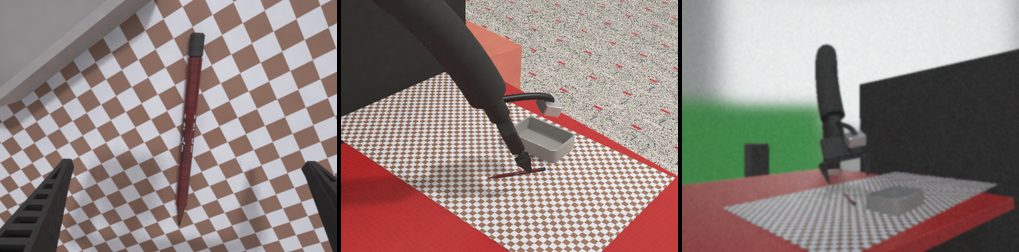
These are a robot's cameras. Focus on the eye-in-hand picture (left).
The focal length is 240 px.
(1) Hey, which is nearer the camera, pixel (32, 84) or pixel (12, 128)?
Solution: pixel (32, 84)
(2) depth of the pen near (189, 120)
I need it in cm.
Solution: about 13.9 cm
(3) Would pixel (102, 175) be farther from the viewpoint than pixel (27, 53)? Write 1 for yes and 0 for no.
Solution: 1
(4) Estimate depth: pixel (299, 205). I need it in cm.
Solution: about 16.0 cm
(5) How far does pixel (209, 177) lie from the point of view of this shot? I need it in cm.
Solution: about 15.8 cm
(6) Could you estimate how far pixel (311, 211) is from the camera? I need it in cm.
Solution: about 16.1 cm
